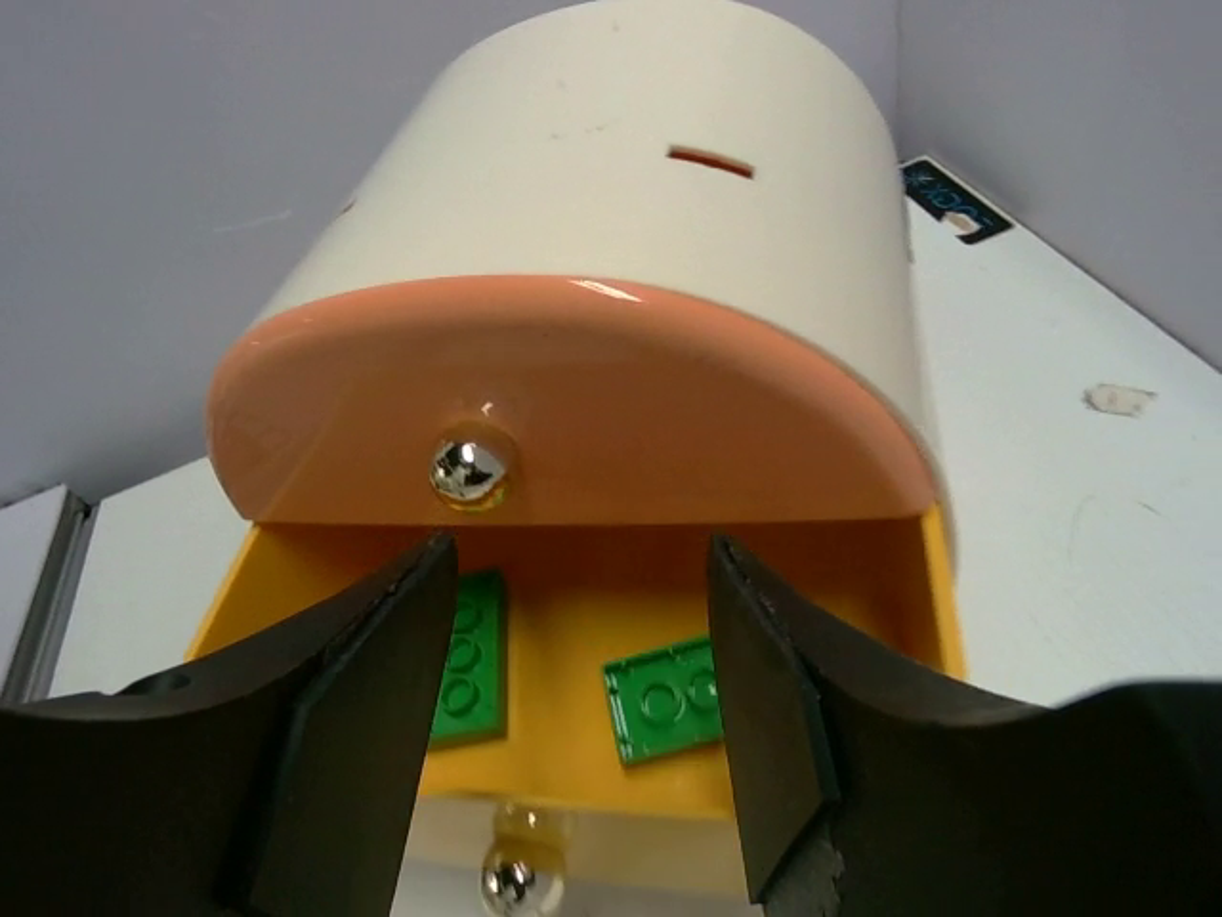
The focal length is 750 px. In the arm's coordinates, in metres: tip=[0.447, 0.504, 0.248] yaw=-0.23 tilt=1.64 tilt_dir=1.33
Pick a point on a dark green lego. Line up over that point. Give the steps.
Dark green lego: pixel (663, 688)
Going straight down, the gripper lands at: (683, 772)
Offset right in the image ≈ -0.004 m
Offset up in the image ≈ 0.026 m
Image right, in the arm's axes = (cos(yaw), sin(yaw)) = (cos(-0.23), sin(-0.23)) = (0.974, -0.228)
Image up, in the arm's axes = (-sin(yaw), cos(yaw)) = (0.228, 0.974)
Move = offset right * image right + offset up * image up = -0.004 * (0.974, -0.228) + 0.026 * (0.228, 0.974) = (0.002, 0.026) m
New position = tip + move = (0.447, 0.504) + (0.002, 0.026) = (0.449, 0.530) m
Length of the move = sqrt(0.002^2 + 0.026^2) = 0.026 m
Lined up already (within 0.02 m)? 0.026 >= 0.02, so no
